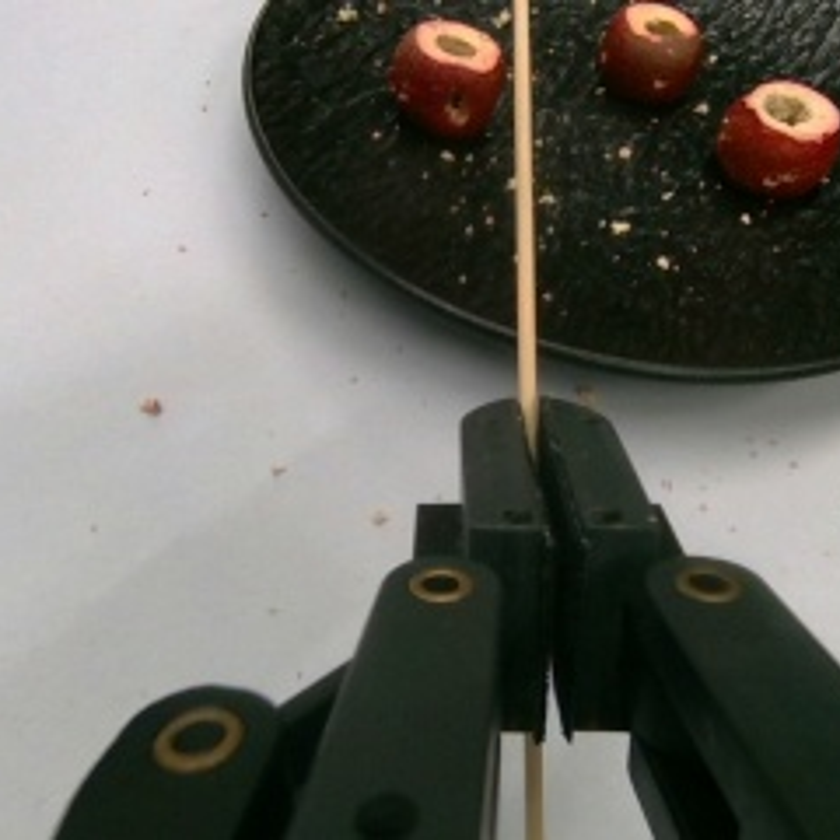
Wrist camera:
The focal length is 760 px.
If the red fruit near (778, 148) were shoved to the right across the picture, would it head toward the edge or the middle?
The edge.
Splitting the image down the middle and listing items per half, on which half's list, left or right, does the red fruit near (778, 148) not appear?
Left.
